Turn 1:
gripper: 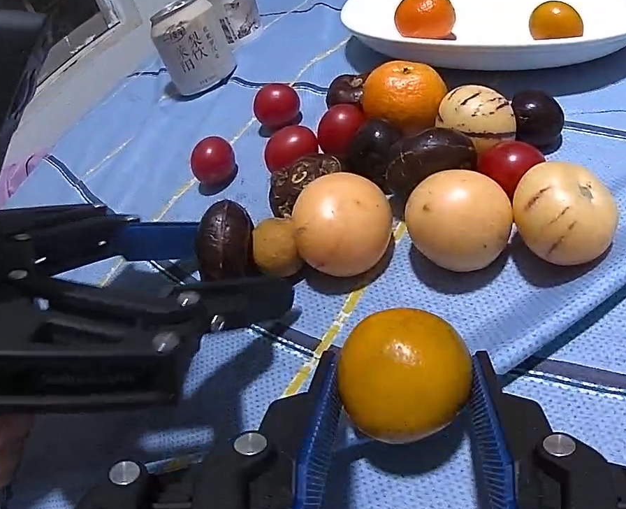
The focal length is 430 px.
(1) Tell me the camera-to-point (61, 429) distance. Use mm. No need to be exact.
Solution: 187 mm.
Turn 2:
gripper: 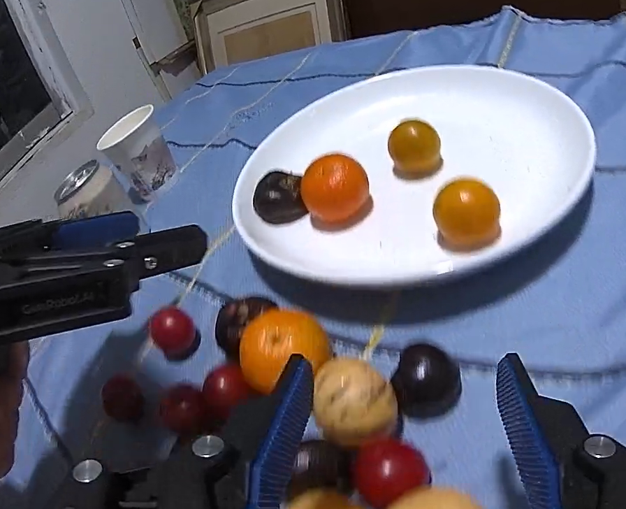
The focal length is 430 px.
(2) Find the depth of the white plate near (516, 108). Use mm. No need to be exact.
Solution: 300 mm.
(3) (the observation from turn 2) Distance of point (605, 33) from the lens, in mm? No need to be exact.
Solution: 368 mm.
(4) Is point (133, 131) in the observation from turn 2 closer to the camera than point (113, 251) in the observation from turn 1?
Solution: No.
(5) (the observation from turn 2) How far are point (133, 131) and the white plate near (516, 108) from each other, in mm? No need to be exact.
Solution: 352 mm.
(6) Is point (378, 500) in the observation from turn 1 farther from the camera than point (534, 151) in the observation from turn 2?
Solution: No.
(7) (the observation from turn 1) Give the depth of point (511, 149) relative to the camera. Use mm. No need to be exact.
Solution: 162 mm.
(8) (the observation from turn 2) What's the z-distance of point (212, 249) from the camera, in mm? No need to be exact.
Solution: 335 mm.
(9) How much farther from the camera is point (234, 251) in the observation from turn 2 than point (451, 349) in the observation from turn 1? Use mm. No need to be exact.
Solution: 221 mm.
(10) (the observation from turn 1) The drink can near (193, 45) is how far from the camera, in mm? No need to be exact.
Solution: 348 mm.
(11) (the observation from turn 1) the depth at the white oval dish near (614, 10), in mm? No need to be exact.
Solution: 247 mm.
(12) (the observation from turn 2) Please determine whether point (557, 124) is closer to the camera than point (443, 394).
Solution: No.
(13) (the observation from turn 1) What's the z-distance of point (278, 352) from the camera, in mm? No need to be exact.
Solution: 172 mm.
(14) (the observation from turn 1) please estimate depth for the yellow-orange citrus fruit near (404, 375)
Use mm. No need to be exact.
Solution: 98 mm.
